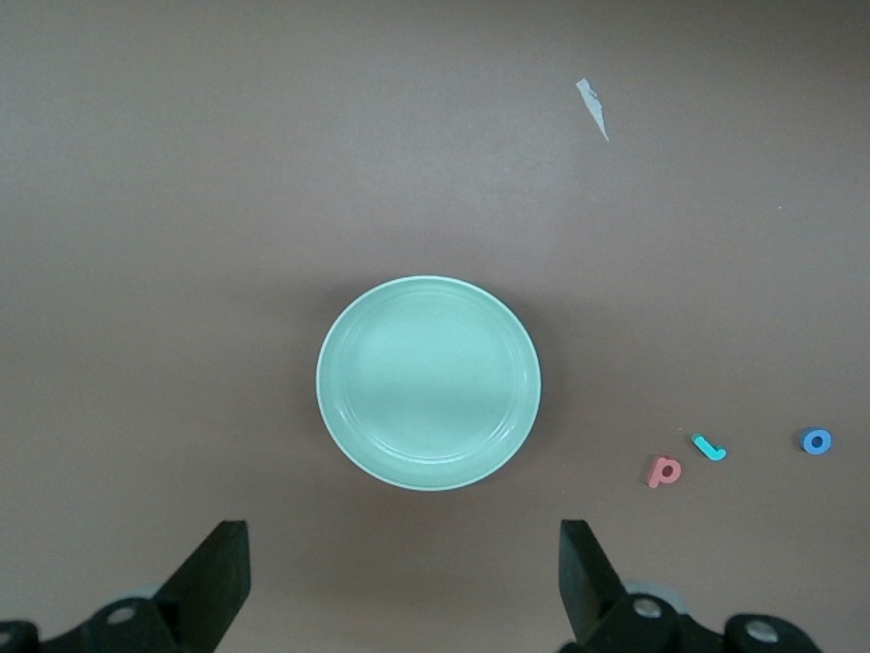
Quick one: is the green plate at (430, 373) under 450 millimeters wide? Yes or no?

Yes

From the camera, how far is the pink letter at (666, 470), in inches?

Around 19.6 inches

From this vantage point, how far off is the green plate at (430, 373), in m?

Around 0.483 meters

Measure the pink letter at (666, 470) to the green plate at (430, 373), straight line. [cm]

Around 24.3 centimeters

